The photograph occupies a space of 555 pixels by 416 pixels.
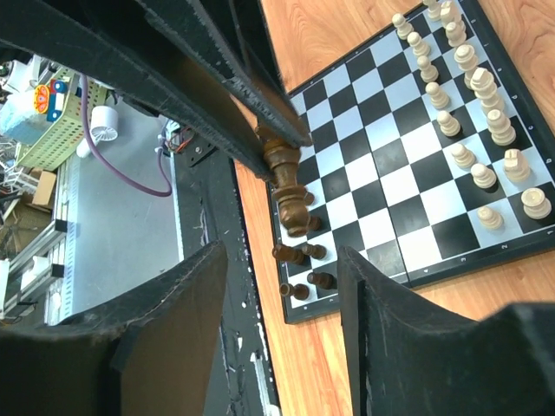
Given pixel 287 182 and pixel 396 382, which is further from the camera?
pixel 287 182

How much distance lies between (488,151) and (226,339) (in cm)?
35.5

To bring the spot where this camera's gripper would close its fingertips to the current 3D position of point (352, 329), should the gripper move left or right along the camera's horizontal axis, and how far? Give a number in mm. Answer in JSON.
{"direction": "right", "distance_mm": 19}

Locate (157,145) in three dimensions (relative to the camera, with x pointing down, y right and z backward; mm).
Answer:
(-116, -221, -698)

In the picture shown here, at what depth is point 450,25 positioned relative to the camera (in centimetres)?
30.8

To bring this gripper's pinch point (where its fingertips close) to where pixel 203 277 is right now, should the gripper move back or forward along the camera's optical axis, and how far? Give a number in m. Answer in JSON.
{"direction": "back", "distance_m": 0.037}

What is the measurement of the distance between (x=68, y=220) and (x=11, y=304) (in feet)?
0.809

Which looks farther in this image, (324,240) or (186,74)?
(324,240)

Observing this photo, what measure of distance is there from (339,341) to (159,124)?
540mm

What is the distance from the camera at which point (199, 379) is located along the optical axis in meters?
0.106

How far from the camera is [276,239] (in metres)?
0.429

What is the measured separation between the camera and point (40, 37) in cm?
12.4

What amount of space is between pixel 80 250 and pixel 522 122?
0.797m

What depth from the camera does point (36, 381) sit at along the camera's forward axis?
0.154 ft

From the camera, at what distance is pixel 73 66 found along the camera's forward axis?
133mm

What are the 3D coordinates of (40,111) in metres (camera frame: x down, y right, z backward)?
(-0.224, -0.547, -0.880)

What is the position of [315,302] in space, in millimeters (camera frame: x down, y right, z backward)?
(94, 38, -373)

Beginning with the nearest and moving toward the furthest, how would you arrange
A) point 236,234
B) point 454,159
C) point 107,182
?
point 454,159, point 236,234, point 107,182

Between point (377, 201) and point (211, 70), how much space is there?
255 mm

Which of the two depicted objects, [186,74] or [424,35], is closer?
[186,74]

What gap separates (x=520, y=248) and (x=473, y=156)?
3.25 inches

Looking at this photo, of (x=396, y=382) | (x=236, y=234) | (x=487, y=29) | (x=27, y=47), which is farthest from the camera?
(x=236, y=234)

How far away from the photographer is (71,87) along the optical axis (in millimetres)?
871

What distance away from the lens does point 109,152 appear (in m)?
0.826

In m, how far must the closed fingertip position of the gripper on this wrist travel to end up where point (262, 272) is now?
0.308

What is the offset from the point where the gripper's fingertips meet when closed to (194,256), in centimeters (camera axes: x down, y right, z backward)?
(-0.1, -2.9, 2.2)

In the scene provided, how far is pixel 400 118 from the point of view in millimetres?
363
